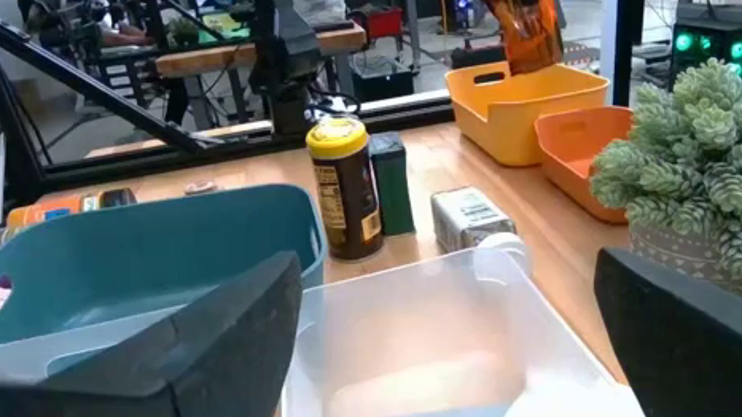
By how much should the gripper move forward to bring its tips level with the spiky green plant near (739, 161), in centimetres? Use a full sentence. Ignoring sideways offset, the spiky green plant near (739, 161) is ahead of the fingertips along the gripper's pointing direction by 17.1 centimetres.
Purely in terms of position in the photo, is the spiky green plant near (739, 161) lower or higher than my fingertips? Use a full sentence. The spiky green plant near (739, 161) is higher in the photo.
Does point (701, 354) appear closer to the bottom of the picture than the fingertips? Yes.
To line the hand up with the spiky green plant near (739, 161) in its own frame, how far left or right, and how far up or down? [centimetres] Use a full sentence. Aligning the claw with the spiky green plant near (739, 161) in gripper coordinates takes 17.5 centimetres to the right and 2.8 centimetres down.
